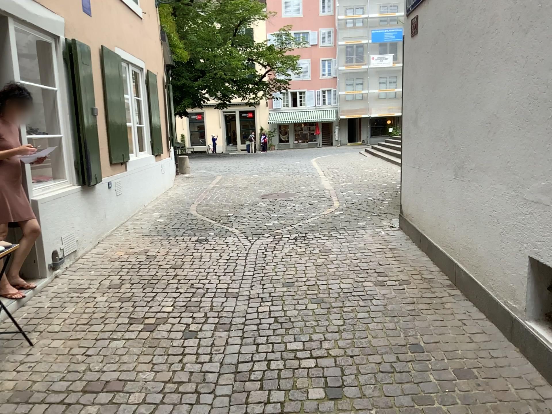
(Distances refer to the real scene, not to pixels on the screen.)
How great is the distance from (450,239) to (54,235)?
11.7 feet

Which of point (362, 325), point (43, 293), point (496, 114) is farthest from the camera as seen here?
point (43, 293)

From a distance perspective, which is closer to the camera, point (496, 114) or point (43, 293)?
point (496, 114)

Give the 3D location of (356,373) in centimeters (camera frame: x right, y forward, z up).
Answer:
(47, 254, -92)

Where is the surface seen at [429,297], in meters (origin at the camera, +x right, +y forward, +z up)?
(1.18, 3.43, -0.67)

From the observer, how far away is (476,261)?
123 inches

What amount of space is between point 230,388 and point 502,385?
1.41 m

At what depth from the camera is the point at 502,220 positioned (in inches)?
108

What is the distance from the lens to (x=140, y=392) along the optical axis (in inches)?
97.5

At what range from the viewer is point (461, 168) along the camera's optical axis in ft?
10.9

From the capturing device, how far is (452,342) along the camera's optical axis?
277 centimetres

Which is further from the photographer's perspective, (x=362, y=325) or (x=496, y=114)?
(x=362, y=325)

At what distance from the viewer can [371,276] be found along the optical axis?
157 inches

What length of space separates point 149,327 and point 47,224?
5.93 feet

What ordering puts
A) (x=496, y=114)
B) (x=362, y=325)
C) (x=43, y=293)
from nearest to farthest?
(x=496, y=114) < (x=362, y=325) < (x=43, y=293)

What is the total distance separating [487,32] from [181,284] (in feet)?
9.94

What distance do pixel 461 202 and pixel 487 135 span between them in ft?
2.01

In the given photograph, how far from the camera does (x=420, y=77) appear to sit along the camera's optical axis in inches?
172

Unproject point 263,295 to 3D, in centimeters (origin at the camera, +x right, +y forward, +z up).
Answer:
(-7, 374, -72)

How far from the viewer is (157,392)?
8.13 feet

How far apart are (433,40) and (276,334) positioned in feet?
9.12

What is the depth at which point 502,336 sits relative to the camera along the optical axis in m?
2.80
